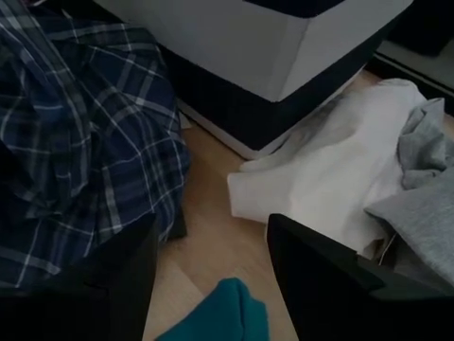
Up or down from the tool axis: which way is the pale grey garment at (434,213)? The gripper should go down.
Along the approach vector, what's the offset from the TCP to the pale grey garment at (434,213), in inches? Something like 2.7 in.
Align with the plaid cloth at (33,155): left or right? left
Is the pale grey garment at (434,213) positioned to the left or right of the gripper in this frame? Right, I think.
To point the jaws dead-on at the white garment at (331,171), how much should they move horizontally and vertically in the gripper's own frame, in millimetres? Move the gripper 94 mm right and 20 mm down.
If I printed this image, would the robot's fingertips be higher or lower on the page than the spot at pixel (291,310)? The robot's fingertips are higher in the image.
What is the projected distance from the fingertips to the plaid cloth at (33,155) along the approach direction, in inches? Something like 1.9 in.
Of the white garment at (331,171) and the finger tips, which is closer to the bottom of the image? The finger tips are nearer the bottom of the image than the white garment at (331,171).
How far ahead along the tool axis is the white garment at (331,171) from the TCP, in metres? About 0.107 m, forward only.
